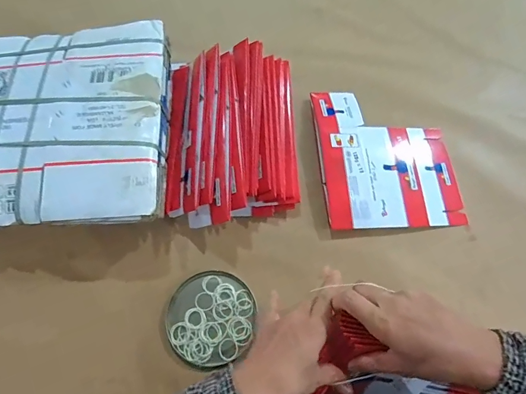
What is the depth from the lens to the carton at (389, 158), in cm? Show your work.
Edge pixels: (311, 93), (467, 224)
Real span across the line of sight ≈ 45.1 cm
Span in pixels = √((467 - 311)² + (224 - 93)²) = 204 px
Focal length ≈ 360 px
Depth = focal length × real span / span in pixels = 360 × 45.1 / 204 = 79.6 cm
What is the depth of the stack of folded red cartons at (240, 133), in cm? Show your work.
Edge pixels: (216, 43), (215, 224)
Real span across the line of sight ≈ 38.1 cm
Span in pixels = √((216 - 215)² + (224 - 43)²) = 181 px
Depth = focal length × real span / span in pixels = 360 × 38.1 / 181 = 75.8 cm
